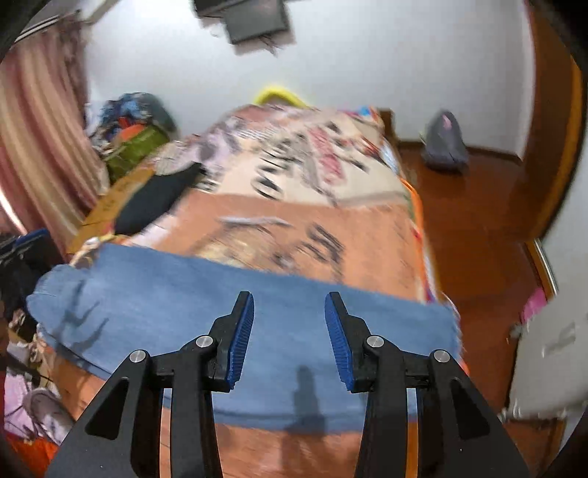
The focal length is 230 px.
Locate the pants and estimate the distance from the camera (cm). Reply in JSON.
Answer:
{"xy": [165, 295], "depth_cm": 23.7}

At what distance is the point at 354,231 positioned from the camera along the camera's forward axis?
0.33m

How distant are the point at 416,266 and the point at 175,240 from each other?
383 millimetres

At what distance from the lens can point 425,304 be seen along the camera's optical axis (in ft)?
0.69

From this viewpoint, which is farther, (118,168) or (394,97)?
(118,168)

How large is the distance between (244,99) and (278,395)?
5.543 ft

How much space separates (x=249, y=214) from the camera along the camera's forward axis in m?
0.38

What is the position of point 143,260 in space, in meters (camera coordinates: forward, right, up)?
(0.283, -0.211, -0.024)

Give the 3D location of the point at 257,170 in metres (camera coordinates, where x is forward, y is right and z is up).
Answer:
(0.440, -0.062, 0.150)

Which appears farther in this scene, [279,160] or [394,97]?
[394,97]

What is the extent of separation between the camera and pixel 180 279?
0.827ft

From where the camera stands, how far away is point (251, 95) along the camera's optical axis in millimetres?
1331

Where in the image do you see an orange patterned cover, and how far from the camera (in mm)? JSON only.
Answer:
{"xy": [294, 228], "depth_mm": 352}

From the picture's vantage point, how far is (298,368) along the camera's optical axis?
181mm

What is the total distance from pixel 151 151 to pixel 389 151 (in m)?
1.68

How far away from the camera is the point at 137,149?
1.32 metres

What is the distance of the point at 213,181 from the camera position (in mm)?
446

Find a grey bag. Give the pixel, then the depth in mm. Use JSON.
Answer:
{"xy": [443, 143], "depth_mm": 1046}

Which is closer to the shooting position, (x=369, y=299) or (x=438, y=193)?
(x=369, y=299)

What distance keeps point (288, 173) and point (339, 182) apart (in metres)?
0.10
